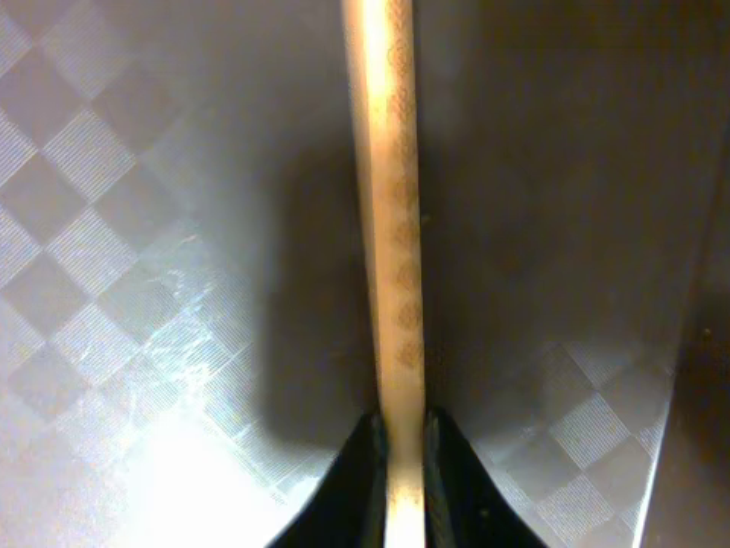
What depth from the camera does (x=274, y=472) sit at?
0.330 ft

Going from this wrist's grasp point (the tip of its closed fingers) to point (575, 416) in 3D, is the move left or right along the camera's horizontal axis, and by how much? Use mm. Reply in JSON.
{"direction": "right", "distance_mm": 37}

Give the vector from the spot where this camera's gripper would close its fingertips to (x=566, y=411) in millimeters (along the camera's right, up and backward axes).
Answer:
(35, 7, -1)

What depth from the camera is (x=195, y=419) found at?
3.89 inches

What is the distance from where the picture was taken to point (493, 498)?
6.1 centimetres

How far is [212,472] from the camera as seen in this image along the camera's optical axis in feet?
0.33

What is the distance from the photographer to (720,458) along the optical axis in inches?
3.44

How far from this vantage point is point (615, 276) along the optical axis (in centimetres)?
9.0

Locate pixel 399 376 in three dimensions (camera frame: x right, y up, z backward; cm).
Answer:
(0.6, -1.9, -9.1)

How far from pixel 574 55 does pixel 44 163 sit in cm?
9.5

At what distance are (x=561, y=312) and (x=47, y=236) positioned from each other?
3.80 inches

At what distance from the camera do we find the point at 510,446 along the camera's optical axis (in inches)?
3.85

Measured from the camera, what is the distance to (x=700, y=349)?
0.09m

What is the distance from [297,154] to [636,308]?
0.07m

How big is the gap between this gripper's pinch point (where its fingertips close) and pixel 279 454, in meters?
0.02

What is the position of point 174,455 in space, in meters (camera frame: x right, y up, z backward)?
(-0.038, -0.036, -0.100)

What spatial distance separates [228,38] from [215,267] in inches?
1.57

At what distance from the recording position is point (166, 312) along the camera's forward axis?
95mm

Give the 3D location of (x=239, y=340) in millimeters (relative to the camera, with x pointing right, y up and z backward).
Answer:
(-24, -13, -95)

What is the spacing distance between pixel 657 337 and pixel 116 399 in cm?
10.6
